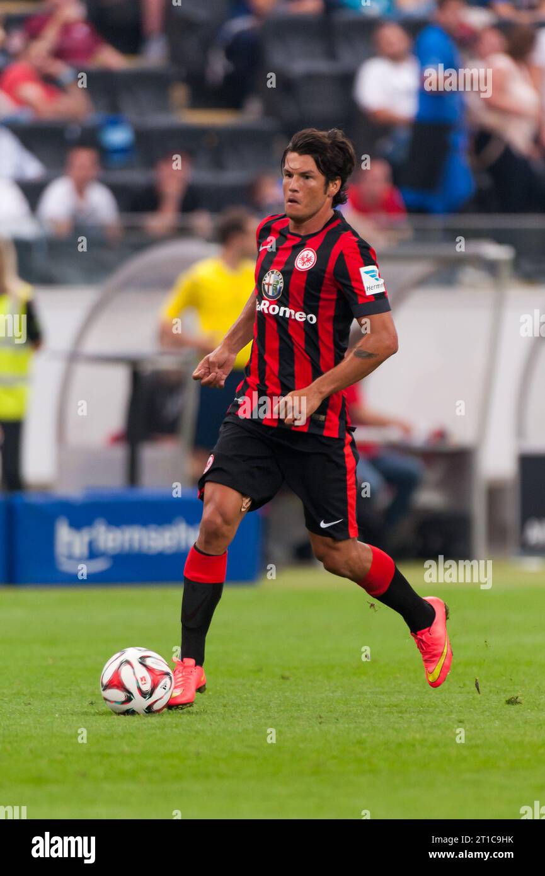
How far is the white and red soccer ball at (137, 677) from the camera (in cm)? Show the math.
Edge pixels: (100, 681), (173, 681)
Real size ~ 29.6 cm
Size in pixels = 173 - 100 = 73 px
Focal length ~ 1620 px
Depth = focal length * real size / size in pixels = 1620 * 29.6 / 73 = 656.9 cm
